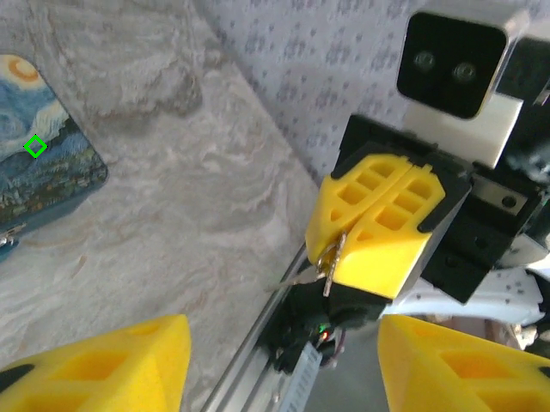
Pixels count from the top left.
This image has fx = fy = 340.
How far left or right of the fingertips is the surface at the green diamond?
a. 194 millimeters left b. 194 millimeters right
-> a
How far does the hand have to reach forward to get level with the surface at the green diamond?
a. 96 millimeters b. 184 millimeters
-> b
